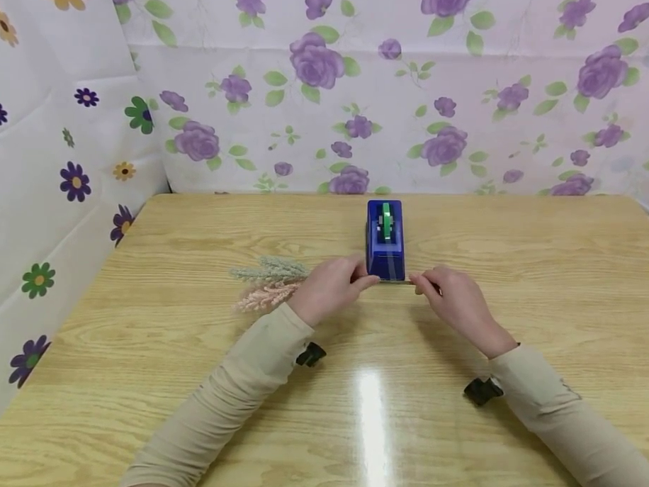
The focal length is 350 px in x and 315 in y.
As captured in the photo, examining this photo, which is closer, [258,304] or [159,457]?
[159,457]

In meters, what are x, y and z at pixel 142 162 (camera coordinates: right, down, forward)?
(-0.337, -0.168, 0.681)

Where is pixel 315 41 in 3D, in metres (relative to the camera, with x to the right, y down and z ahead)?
(-0.013, -0.335, 0.526)

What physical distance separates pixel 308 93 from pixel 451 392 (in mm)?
544

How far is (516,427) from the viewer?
0.399 meters

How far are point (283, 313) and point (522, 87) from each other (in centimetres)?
55.0

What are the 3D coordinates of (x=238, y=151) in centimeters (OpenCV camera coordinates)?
(-15.9, -19.1, 66.9)

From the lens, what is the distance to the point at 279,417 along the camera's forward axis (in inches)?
16.82

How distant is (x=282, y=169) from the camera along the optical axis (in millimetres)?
700

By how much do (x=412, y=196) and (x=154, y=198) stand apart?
0.539m

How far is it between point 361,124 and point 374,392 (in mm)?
485

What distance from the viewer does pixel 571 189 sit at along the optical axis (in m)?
0.692

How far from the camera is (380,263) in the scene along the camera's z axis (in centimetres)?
51.5

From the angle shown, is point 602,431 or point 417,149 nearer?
point 602,431

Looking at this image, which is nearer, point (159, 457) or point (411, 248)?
point (159, 457)

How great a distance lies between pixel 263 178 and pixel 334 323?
0.368 metres

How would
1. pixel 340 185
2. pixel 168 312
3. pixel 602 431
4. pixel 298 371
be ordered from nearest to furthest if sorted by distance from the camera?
1. pixel 602 431
2. pixel 298 371
3. pixel 168 312
4. pixel 340 185

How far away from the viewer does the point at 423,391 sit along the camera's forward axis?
1.434ft

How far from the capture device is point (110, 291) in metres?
0.576

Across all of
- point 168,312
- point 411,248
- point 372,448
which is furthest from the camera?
point 411,248

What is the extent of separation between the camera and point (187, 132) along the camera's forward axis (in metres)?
0.640

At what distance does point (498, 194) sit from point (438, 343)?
41.5cm

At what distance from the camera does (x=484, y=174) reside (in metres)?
0.684
